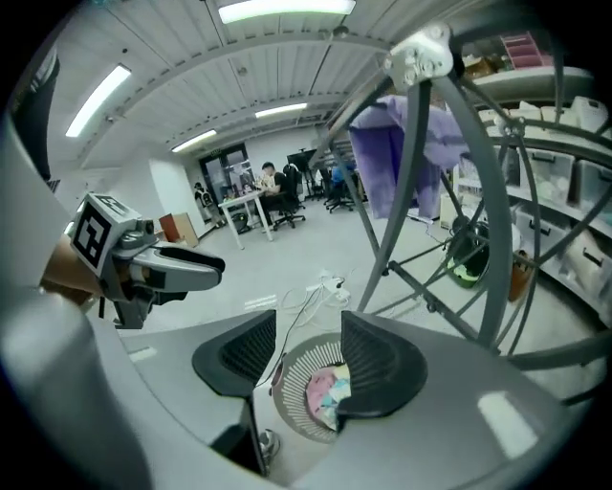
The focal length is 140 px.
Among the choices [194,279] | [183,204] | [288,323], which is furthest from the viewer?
[183,204]

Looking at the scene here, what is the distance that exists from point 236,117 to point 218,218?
323.2 cm

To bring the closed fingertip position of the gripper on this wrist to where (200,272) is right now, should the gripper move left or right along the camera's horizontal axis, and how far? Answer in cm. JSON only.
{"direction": "left", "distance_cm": 10.8}

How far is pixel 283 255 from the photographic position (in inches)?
66.15

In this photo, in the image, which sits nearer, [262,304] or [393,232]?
[393,232]

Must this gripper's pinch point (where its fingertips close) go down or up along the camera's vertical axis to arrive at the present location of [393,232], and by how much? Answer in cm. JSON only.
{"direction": "up", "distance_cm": 6.9}

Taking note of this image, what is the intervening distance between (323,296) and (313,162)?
821mm

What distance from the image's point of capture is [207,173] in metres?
4.058

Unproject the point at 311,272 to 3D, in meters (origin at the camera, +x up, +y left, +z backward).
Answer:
(-0.273, -0.029, -1.260)

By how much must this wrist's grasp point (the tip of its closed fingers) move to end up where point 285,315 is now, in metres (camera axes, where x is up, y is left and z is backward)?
(-0.429, 0.140, -0.768)

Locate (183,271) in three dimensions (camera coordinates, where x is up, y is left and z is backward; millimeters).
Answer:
(-31, 129, -120)

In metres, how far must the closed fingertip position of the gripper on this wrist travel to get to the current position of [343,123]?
0.340

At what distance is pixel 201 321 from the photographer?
3.071ft

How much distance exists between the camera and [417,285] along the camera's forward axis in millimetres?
242

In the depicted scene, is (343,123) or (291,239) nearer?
(343,123)

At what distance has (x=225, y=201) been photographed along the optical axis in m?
1.853

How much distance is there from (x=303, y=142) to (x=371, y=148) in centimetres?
488.1

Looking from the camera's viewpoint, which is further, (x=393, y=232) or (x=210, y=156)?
(x=210, y=156)

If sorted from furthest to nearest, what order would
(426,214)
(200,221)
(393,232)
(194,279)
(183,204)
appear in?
1. (200,221)
2. (183,204)
3. (426,214)
4. (393,232)
5. (194,279)

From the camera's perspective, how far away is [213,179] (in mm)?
4138

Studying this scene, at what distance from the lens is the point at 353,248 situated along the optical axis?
1.456 meters

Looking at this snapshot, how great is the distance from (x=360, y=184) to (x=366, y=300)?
2.897 metres

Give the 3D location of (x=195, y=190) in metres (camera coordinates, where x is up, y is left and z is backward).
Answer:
(1.597, 3.555, -3.749)

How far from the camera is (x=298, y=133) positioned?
4024 mm

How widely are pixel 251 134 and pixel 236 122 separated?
685 mm

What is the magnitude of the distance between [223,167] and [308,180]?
2915 millimetres

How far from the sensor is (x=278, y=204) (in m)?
2.388
